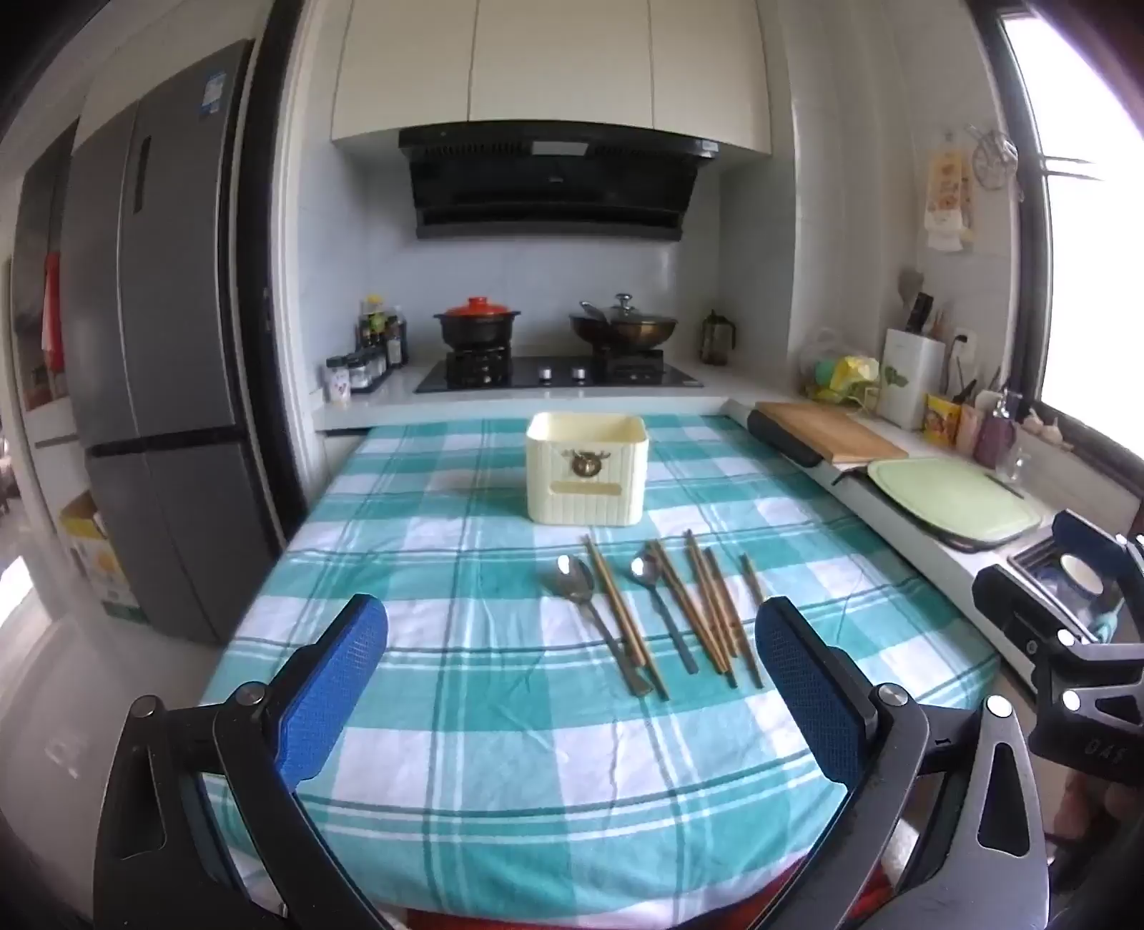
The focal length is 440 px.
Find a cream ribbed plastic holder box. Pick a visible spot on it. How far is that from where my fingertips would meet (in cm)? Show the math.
Where the fingertips would meet: at (567, 588), depth ≈ 13.1 cm
Cream ribbed plastic holder box: at (585, 463), depth ≈ 57.3 cm
Ahead = object depth − fingertip depth = 57.3 − 13.1 = 44.2 cm
Right of the fingertips ≈ 2.3 cm
Down from the fingertips ≈ -4.8 cm
Total distance = √(ahead² + right² + down²) = √(44.2² + 2.3² + (-4.8)²) = 44.5 cm
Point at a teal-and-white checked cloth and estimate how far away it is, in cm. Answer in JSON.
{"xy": [494, 776], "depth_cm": 27.2}
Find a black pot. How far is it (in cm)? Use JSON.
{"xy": [462, 330], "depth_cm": 114.1}
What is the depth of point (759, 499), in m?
0.69
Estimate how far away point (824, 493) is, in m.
0.70
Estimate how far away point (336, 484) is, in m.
0.71
